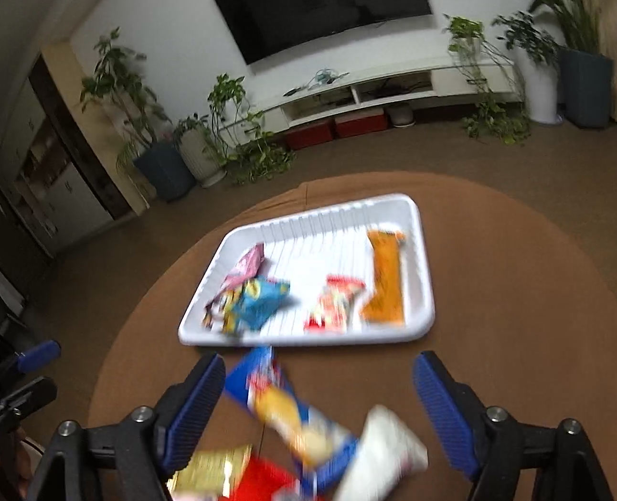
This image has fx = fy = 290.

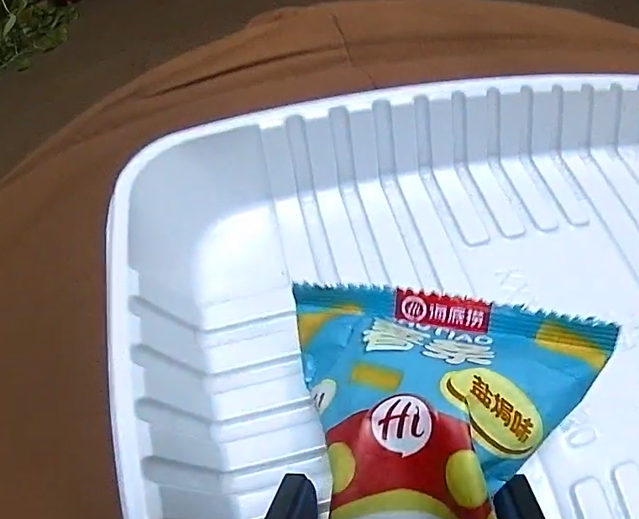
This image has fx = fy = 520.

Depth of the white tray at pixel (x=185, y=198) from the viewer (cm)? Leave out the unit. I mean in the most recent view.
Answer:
22.9
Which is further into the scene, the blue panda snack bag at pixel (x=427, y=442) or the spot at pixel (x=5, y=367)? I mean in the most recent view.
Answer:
spot at pixel (x=5, y=367)
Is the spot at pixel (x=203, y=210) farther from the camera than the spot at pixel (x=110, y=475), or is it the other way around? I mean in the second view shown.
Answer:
spot at pixel (x=203, y=210)
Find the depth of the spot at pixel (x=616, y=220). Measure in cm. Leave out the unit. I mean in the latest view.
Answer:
22.3
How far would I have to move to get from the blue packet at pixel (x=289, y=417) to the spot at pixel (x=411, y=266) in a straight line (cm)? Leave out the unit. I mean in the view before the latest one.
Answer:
18.5
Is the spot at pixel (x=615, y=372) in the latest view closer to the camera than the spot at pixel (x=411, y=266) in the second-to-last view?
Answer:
Yes
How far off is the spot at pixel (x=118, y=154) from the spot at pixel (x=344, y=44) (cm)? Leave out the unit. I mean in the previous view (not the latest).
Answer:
228.8
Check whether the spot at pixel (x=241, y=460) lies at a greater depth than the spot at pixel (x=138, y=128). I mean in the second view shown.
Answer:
No
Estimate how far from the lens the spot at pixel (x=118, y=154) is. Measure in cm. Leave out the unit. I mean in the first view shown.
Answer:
238.7
